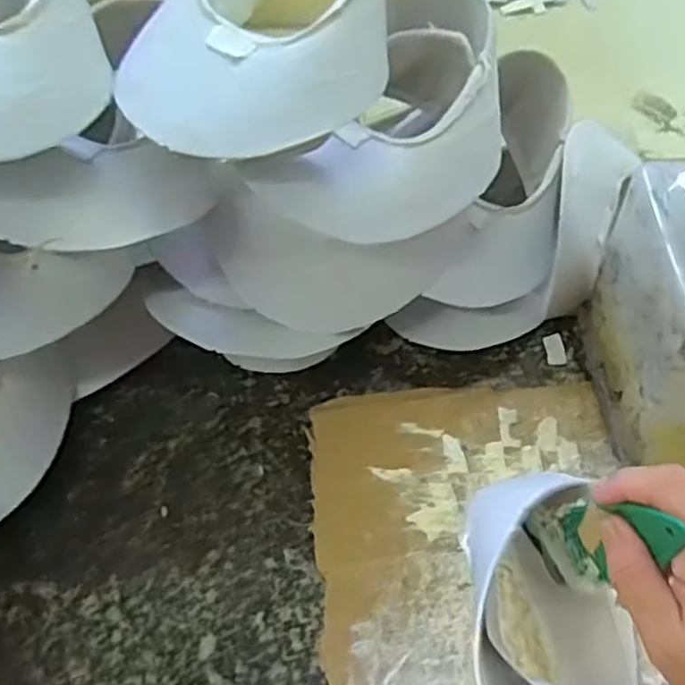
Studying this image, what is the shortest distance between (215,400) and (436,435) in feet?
0.45

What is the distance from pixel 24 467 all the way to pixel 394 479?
20.3 centimetres

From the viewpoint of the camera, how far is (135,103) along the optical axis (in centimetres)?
35.4

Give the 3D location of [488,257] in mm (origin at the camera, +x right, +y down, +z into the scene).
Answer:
(90, -48, 430)

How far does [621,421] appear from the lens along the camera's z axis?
37.4 centimetres

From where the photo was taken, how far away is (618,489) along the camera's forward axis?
0.26 m

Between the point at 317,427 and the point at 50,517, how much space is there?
0.15 m

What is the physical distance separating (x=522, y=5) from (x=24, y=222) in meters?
0.53

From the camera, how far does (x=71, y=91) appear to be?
0.35 m

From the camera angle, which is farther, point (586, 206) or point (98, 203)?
point (586, 206)

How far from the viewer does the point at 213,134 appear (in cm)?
33.1

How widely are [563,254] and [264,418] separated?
0.20 metres

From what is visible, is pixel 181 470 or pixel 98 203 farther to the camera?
pixel 181 470

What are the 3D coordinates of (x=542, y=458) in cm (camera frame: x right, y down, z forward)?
(11.6, 6.7, 39.2)

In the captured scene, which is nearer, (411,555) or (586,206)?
(411,555)

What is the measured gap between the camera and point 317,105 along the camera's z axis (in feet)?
1.16

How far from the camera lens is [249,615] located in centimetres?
36.1

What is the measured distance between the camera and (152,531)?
39.1cm

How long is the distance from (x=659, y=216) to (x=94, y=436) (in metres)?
0.33

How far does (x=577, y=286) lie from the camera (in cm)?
41.7

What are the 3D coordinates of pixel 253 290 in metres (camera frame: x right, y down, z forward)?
(-0.045, -0.025, 0.404)
